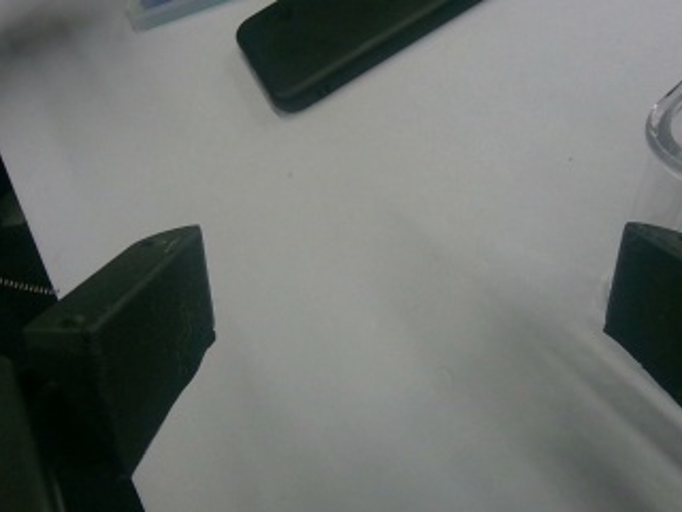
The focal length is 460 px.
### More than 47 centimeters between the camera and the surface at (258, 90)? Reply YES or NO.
NO

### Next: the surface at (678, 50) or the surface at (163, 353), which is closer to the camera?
The surface at (163, 353)

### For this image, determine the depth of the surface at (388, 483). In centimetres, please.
13.2 centimeters

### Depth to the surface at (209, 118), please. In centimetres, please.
24.1 centimeters

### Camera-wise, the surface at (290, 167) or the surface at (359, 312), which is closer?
The surface at (359, 312)

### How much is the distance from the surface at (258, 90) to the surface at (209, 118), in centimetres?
2.9 centimeters

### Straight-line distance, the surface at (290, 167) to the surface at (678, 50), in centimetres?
15.9 centimeters

